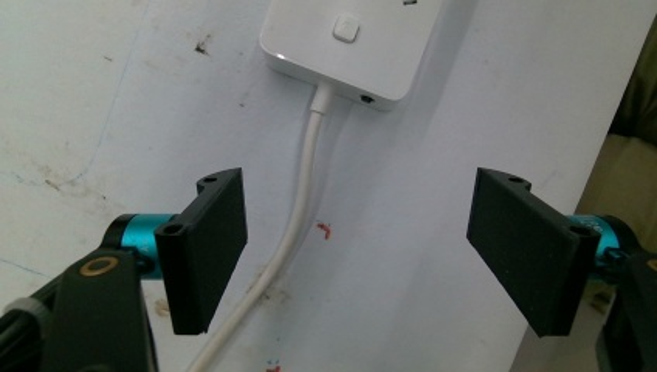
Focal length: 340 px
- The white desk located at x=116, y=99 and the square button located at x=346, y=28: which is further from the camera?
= white desk
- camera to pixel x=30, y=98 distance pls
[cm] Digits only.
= 20.7
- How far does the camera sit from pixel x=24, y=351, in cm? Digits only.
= 6.1
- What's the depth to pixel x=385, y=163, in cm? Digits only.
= 21.1
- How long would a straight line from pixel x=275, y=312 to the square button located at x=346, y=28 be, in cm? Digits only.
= 17.4
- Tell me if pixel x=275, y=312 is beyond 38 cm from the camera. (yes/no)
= No.
